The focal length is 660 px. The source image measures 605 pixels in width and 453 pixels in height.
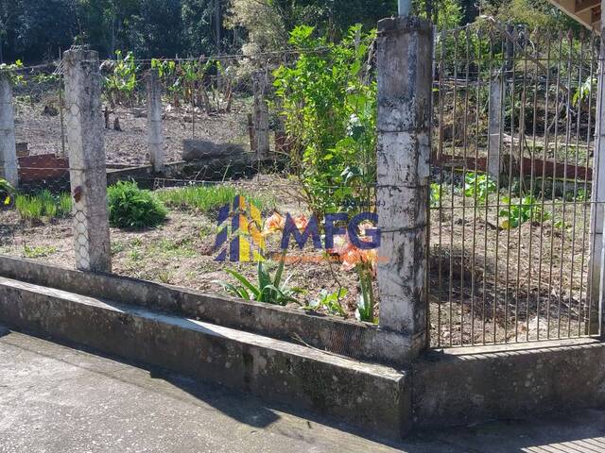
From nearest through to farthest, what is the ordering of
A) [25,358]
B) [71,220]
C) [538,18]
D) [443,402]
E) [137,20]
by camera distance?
1. [443,402]
2. [25,358]
3. [71,220]
4. [538,18]
5. [137,20]

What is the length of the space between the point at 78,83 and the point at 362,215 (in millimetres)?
2543

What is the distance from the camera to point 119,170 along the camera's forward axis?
35.5ft

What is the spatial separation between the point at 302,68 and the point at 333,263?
5.84 feet

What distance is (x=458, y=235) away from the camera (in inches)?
285

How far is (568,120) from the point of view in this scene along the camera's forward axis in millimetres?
4293

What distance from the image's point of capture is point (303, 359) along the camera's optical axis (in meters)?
4.16

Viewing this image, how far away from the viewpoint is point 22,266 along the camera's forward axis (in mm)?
6078

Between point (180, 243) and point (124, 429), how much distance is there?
11.5ft

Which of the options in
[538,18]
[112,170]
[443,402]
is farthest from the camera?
[538,18]

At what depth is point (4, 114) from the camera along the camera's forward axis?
10.3 metres

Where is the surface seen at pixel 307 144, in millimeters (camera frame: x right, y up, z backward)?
(48, 748, -6062)

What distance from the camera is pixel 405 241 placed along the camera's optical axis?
392 centimetres

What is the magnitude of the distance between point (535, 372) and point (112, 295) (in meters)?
3.30

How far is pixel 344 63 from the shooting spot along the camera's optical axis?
18.7 feet

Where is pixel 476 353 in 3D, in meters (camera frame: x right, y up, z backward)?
(1.07, -0.78, -4.05)

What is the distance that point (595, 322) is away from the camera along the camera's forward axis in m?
4.37

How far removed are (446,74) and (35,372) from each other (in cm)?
377

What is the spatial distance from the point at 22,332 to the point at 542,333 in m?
4.27

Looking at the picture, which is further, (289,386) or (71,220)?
(71,220)

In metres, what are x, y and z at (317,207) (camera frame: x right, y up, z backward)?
(0.14, 0.18, -6.11)

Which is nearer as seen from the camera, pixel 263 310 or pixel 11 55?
pixel 263 310
